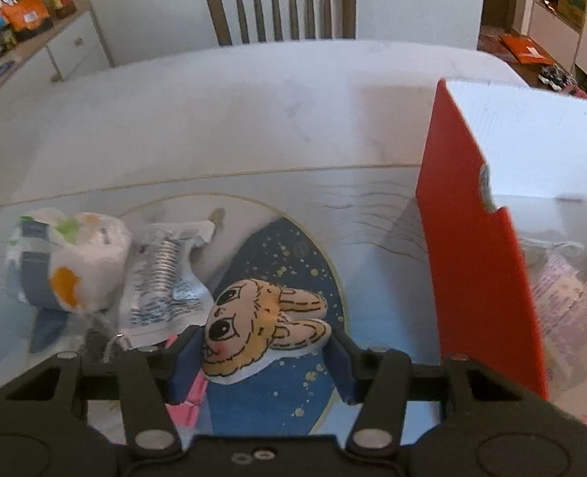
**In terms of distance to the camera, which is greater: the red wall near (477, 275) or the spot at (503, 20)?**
spot at (503, 20)

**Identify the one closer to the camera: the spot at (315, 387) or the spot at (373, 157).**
spot at (315, 387)

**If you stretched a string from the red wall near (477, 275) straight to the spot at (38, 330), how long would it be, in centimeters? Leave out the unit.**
31.5

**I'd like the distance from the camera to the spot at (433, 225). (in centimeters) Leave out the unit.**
25.1

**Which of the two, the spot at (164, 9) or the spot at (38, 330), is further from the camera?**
spot at (164, 9)

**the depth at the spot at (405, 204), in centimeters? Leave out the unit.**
29.6

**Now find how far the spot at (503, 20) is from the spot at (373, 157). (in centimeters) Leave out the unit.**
305.5

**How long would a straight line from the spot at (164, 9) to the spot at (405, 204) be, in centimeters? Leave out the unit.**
111.3

